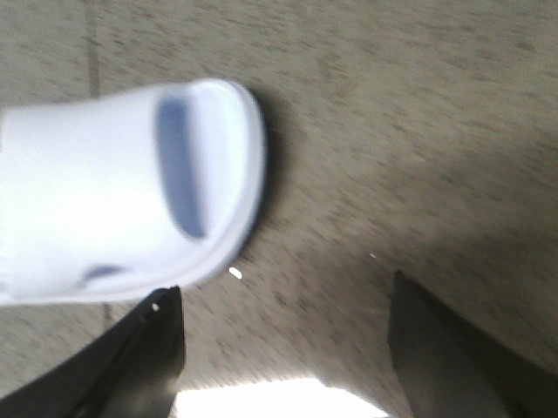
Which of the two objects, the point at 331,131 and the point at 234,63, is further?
the point at 234,63

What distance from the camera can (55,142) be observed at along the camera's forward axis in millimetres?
208

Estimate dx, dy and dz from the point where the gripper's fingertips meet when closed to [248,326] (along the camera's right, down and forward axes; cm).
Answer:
(-1.7, 3.2, 10.0)

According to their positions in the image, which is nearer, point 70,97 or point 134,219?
point 134,219

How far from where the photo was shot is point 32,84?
0.303 m

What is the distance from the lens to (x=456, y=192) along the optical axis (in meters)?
0.203

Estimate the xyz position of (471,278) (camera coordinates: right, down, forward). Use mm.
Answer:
(87, 35, 192)

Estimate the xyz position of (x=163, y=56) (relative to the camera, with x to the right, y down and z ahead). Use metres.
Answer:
(-0.072, -0.091, 0.275)

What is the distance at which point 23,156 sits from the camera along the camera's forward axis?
0.678 ft

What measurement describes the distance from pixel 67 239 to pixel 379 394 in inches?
6.26

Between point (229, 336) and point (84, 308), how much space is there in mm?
91

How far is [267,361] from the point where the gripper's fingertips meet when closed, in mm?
105

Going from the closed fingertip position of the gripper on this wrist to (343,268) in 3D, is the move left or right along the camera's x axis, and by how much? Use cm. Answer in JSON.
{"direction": "right", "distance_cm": 3.0}

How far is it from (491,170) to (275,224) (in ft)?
0.351

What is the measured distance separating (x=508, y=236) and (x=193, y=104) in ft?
0.541

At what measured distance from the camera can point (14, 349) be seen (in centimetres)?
25.5

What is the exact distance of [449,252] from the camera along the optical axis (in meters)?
0.198

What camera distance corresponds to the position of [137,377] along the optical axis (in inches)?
3.36

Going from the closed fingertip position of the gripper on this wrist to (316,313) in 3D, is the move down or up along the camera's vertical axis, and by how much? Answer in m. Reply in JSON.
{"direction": "down", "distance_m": 0.024}

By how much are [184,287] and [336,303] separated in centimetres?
8.3

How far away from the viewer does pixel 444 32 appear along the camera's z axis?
0.736 ft

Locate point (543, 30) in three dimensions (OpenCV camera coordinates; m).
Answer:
(0.130, -0.082, 0.210)

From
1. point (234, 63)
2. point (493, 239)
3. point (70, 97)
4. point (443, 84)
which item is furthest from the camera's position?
point (70, 97)

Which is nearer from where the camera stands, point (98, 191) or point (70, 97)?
point (98, 191)

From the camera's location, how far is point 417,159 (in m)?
0.212

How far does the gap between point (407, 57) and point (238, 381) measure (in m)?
0.186

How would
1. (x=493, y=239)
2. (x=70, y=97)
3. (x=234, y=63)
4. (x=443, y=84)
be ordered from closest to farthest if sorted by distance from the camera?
(x=493, y=239) < (x=443, y=84) < (x=234, y=63) < (x=70, y=97)
